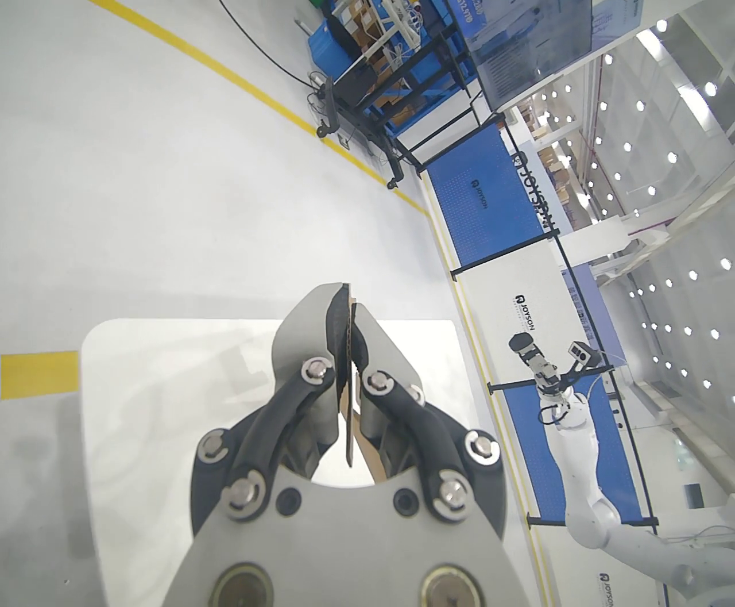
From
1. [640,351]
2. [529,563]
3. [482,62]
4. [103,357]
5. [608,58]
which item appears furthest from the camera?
[640,351]

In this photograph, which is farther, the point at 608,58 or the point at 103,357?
the point at 608,58

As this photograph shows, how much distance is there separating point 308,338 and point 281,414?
3.7 centimetres

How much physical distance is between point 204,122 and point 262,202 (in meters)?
0.42

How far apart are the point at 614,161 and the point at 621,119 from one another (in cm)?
76.3

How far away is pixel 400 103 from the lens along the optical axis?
7.518 feet

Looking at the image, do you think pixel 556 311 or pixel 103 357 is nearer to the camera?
pixel 103 357

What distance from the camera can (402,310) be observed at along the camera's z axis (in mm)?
2096

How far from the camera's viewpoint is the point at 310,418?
0.08 meters

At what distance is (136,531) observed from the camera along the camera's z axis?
205 mm

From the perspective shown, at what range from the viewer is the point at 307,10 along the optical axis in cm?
268.5

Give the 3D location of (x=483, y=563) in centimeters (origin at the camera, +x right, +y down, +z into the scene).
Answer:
(2.5, 4.8, 4.8)

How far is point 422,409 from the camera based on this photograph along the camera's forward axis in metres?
0.08

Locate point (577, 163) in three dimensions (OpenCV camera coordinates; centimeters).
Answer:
(371.7, -237.2, 426.0)

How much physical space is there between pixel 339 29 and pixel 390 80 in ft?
3.00

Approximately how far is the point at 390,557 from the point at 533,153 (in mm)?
4025

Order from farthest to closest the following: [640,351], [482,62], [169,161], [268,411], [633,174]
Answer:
[640,351], [633,174], [482,62], [169,161], [268,411]

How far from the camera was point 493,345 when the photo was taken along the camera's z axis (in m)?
3.11

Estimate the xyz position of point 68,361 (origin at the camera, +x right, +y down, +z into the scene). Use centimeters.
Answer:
(-69.5, 12.9, 63.0)

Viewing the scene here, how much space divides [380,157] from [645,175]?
4310 millimetres

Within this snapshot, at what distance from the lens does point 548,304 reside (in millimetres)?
2745

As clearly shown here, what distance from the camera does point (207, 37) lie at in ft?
4.52

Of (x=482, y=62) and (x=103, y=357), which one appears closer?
(x=103, y=357)
